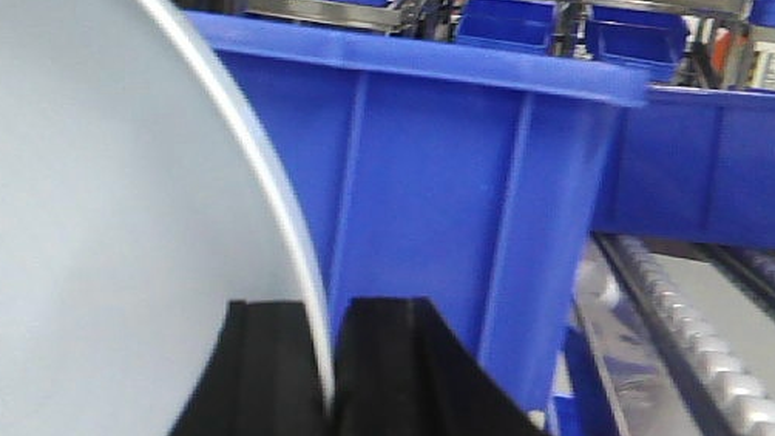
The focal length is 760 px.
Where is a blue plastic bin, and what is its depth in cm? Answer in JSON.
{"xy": [709, 167], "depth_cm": 88.0}
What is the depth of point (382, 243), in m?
0.319
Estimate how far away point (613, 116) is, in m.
0.306
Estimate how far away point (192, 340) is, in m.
0.133
